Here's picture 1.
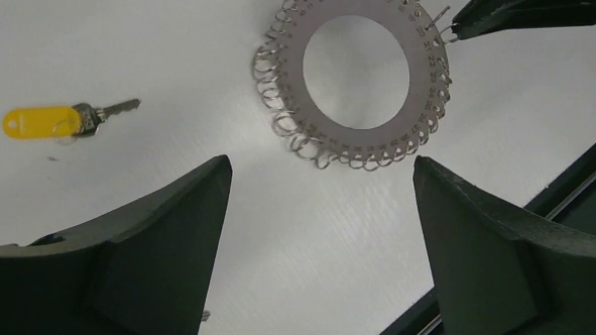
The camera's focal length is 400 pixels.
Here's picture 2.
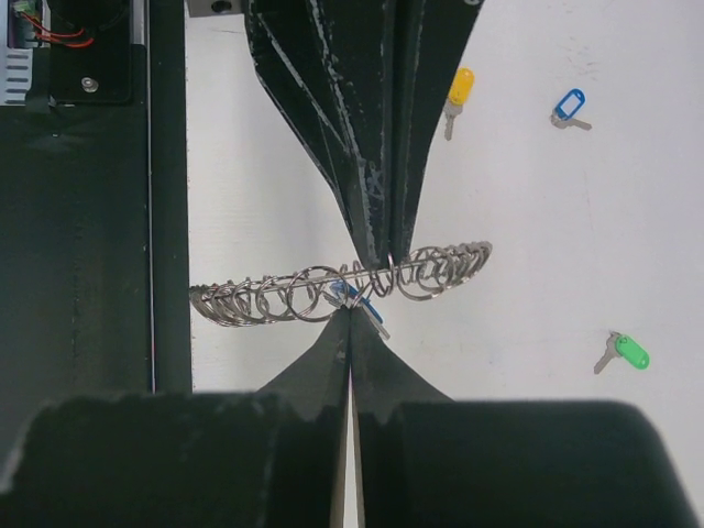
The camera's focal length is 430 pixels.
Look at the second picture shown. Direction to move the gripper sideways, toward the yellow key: right.
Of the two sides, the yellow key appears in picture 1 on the left.
